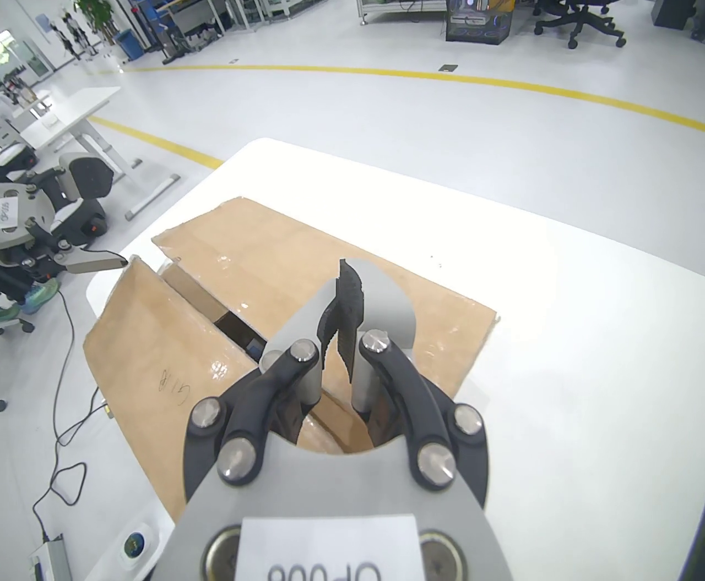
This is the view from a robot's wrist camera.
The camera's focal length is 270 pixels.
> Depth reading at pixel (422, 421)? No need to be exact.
Somewhere near 0.06 m.
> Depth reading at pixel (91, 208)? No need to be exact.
Somewhere near 1.65 m.
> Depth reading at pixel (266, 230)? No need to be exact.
Somewhere near 0.28 m.
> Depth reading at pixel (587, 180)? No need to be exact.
Somewhere near 1.11 m.
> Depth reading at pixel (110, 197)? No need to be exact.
Somewhere near 2.00 m.
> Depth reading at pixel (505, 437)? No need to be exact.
Somewhere near 0.27 m.
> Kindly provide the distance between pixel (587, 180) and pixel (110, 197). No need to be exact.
They're about 3.09 m apart.
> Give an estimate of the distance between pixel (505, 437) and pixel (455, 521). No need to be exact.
It's about 0.29 m.
